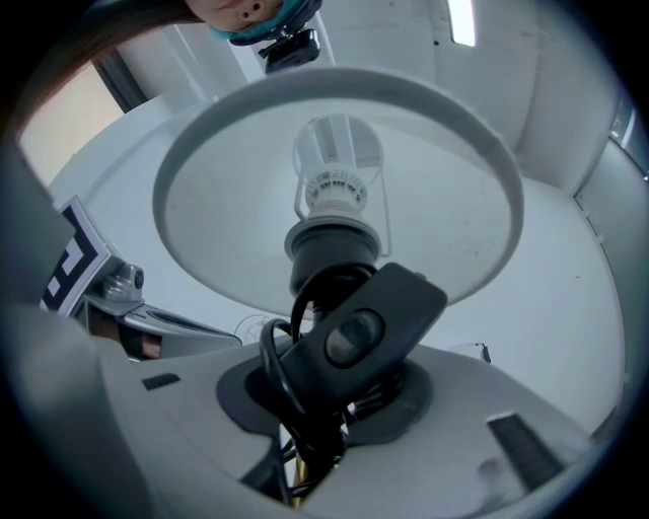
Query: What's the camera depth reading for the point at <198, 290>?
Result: 51.2 centimeters
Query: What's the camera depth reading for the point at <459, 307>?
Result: 57.2 centimeters
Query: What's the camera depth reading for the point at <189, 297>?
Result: 47.1 centimeters
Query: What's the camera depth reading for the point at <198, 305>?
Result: 50.4 centimeters
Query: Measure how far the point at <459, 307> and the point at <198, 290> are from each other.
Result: 116.3 centimeters
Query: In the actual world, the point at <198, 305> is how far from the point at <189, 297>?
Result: 5.3 centimeters
